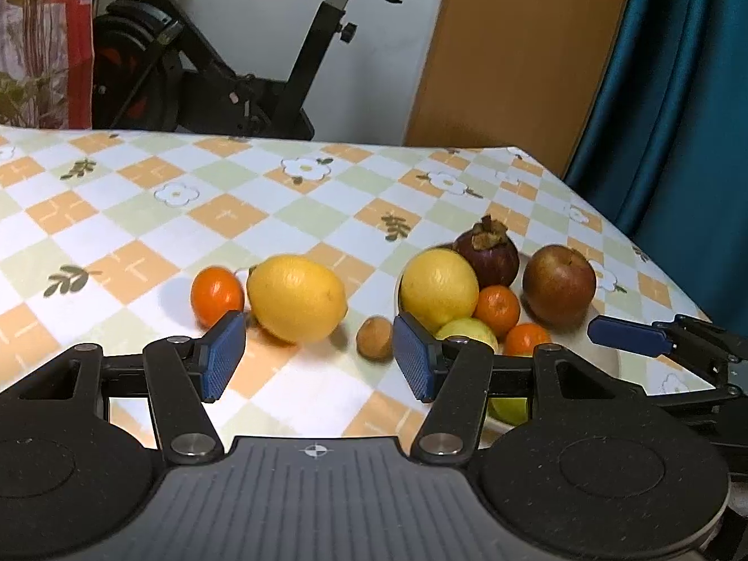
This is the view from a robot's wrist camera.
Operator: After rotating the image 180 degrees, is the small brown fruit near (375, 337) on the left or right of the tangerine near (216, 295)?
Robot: Left.
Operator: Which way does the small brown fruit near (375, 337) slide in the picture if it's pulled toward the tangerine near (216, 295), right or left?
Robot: Left.
